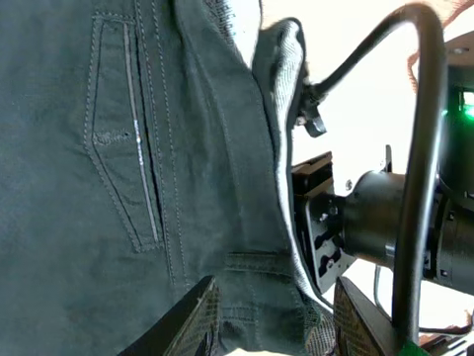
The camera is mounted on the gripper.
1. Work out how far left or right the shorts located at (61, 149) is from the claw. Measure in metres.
Something like 0.14 m to the left.
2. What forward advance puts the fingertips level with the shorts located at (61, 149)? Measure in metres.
0.13 m more.
